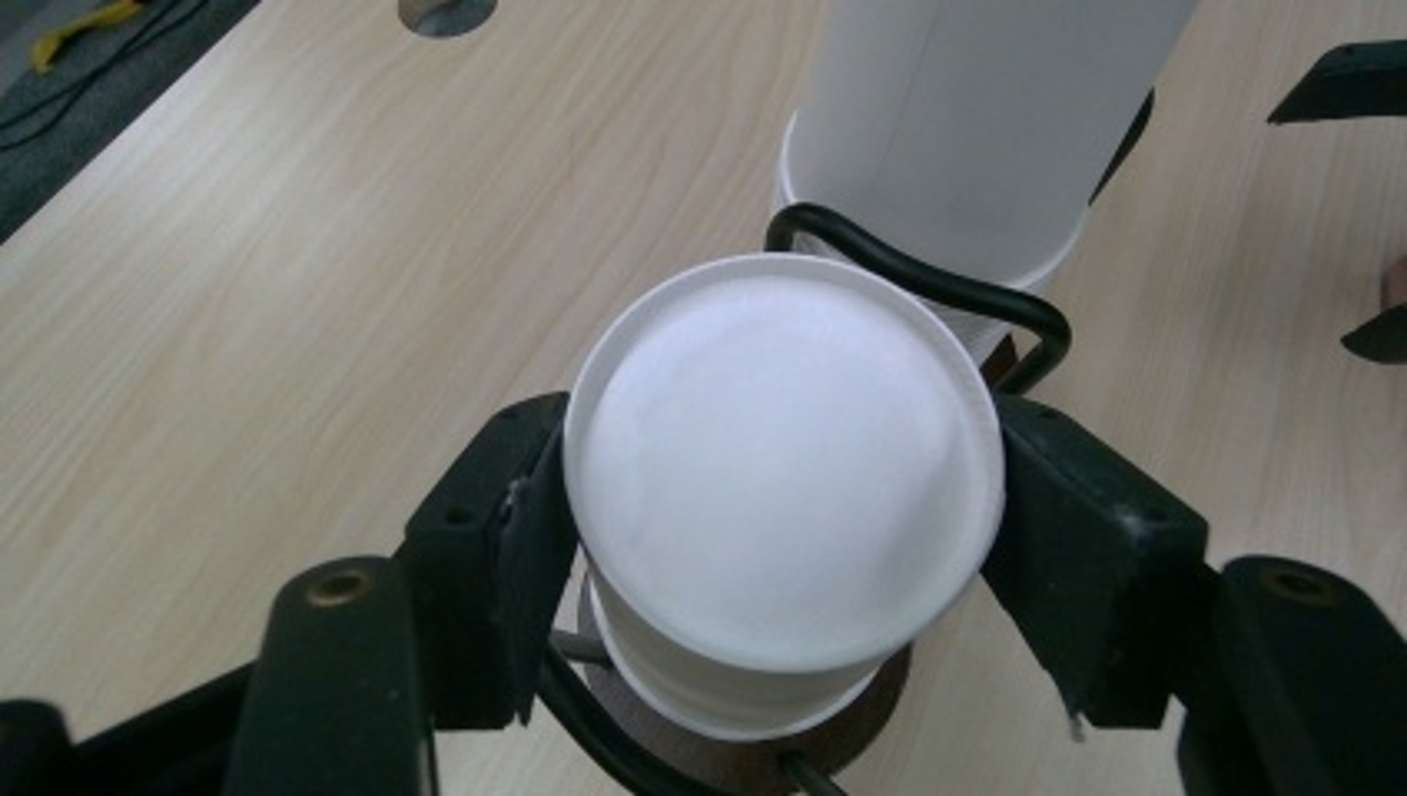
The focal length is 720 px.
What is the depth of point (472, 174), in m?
0.314
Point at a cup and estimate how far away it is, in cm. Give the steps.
Location: (784, 439)
Edge pixels: (609, 329), (914, 634)
Span in the image = √((914 − 609)² + (634 − 329)²) = 431 px
Actual span ≈ 5.0 cm
Distance = focal length × actual span ÷ span in the image = 720 × 5.0 ÷ 431 = 8.4 cm
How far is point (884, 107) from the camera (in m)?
0.129
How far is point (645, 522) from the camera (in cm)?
8.3
